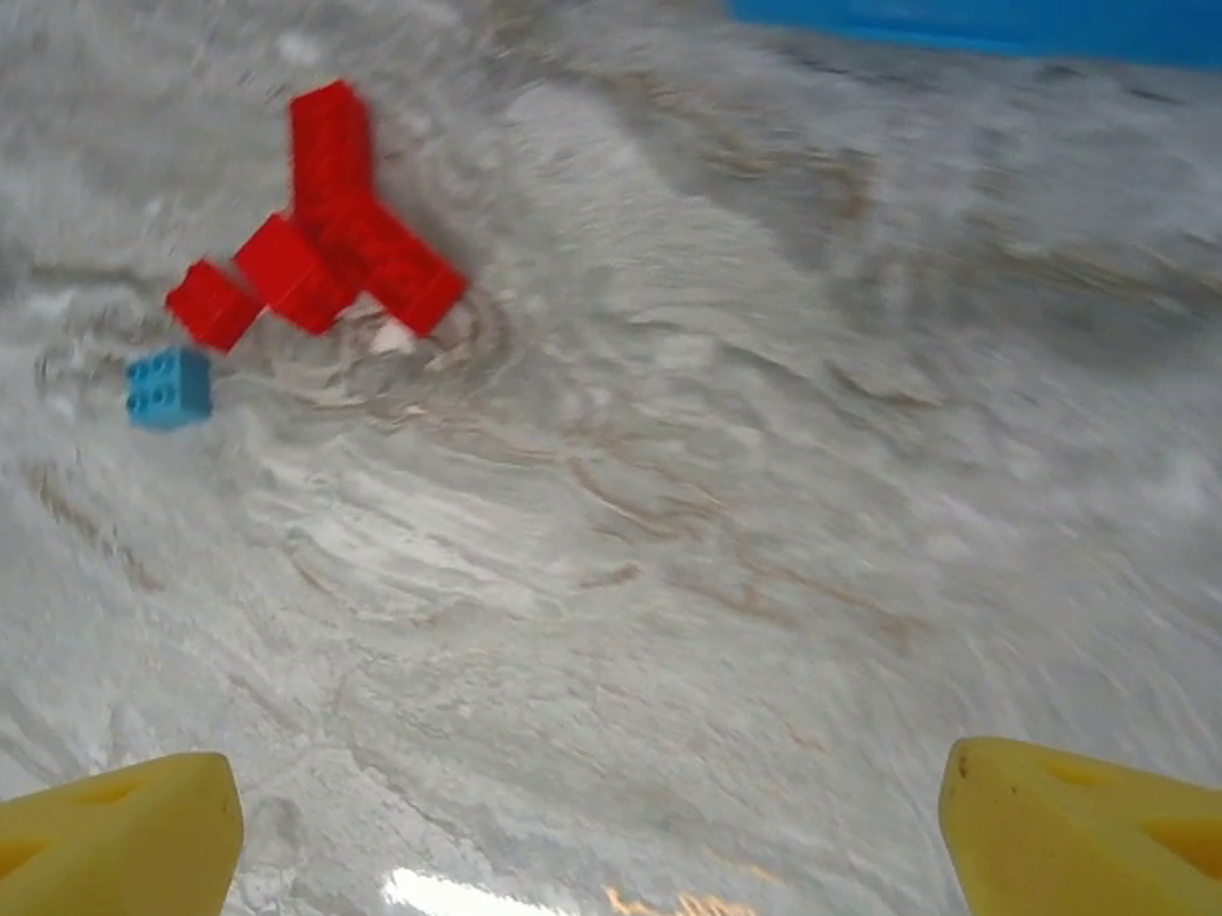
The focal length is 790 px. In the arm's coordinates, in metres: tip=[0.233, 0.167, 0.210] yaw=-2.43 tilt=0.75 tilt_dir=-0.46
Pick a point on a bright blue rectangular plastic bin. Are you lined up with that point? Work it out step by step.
Bright blue rectangular plastic bin: at (1152, 39)
Spot straight below the gripper: (780, 706)
Gap right in the image ≈ 0.132 m
Gap up in the image ≈ 0.199 m
Image right, in the arm's axes = (cos(yaw), sin(yaw)) = (cos(-2.43), sin(-2.43)) = (-0.757, -0.653)
Image up, in the arm's axes = (-sin(yaw), cos(yaw)) = (0.653, -0.757)
Move = gap right × image right + gap up × image up = 0.132 × (-0.757, -0.653) + 0.199 × (0.653, -0.757) = (0.030, -0.237) m
Goal = tip + move = (0.233, 0.167) + (0.030, -0.237) = (0.263, -0.070) m
Distance to move = √(0.030² + (-0.237)²) = 0.239 m
Lined up (within 0.02 m)? 0.239 ≥ 0.02, so no
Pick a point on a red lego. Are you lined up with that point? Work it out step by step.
Red lego: at (212, 307)
Spot straight below the gripper: (780, 706)
Gap right in the image ≈ -0.242 m
Gap up in the image ≈ 0.182 m
Image right, in the arm's axes = (cos(yaw), sin(yaw)) = (cos(-2.43), sin(-2.43)) = (-0.757, -0.653)
Image up, in the arm's axes = (-sin(yaw), cos(yaw)) = (0.653, -0.757)
Move = gap right × image right + gap up × image up = -0.242 × (-0.757, -0.653) + 0.182 × (0.653, -0.757) = (0.302, 0.020) m
Goal = tip + move = (0.233, 0.167) + (0.302, 0.020) = (0.535, 0.187) m
Distance to move = √(0.302² + 0.020²) = 0.303 m
Lined up (within 0.02 m)? 0.303 ≥ 0.02, so no
